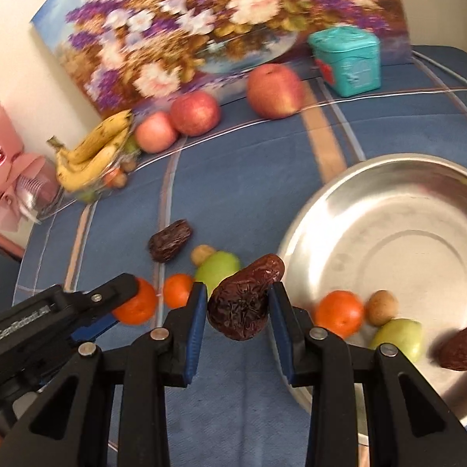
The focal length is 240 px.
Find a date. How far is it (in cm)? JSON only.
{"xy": [244, 303], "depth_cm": 11.6}
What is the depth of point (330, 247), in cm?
19.5
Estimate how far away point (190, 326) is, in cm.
8.4
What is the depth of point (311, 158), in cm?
23.9
